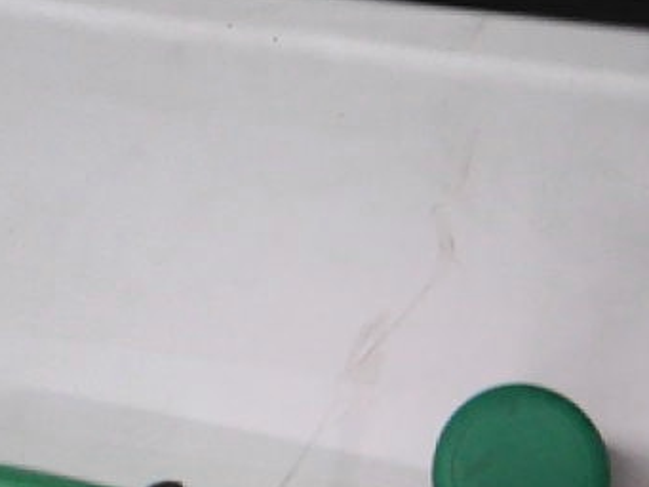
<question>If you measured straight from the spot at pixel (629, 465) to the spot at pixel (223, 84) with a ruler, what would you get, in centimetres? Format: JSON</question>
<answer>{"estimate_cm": 18.7}</answer>
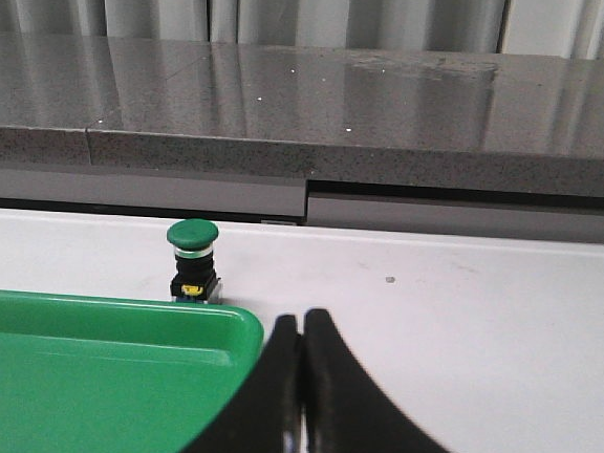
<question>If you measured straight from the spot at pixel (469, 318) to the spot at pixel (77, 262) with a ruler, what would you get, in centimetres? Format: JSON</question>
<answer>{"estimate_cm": 35.2}</answer>
